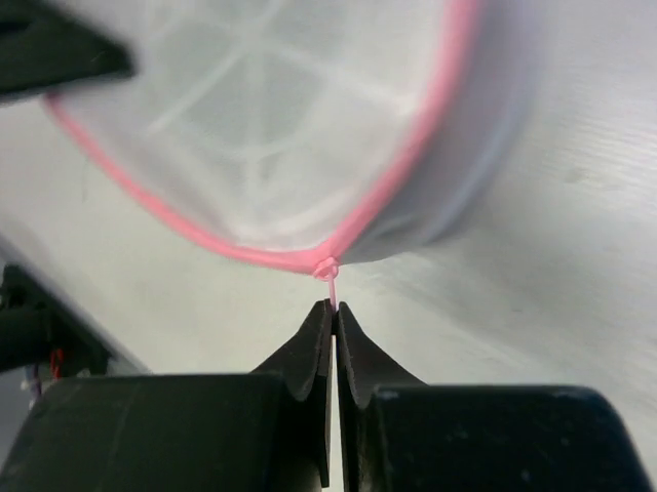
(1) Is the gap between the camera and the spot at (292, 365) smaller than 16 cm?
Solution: Yes.
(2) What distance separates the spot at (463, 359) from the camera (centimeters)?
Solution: 21.3 cm.
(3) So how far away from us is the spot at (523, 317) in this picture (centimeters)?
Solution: 19.5 cm.
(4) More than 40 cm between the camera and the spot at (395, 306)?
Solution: No.
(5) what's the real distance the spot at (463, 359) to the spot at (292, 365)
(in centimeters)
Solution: 15.0 cm.
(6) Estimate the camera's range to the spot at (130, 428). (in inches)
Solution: 1.2 in.
